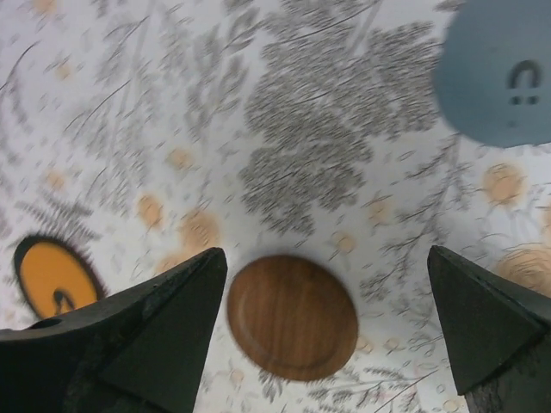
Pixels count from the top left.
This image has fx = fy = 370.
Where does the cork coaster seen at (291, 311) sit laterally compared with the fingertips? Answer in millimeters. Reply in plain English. To line the gripper up with the cork coaster seen at (291, 311), it needs to move 23 mm left.
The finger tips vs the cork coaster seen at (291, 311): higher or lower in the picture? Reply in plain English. The finger tips are higher in the picture.
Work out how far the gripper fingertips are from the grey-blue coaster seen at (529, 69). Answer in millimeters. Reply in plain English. Right now, the grey-blue coaster seen at (529, 69) is 134 mm from the gripper tips.
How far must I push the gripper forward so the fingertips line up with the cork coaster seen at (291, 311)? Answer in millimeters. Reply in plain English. The remaining forward travel before the fingers are even with the cork coaster seen at (291, 311) is 22 mm.
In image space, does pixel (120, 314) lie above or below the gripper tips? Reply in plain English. In the image, pixel (120, 314) is below the gripper tips.
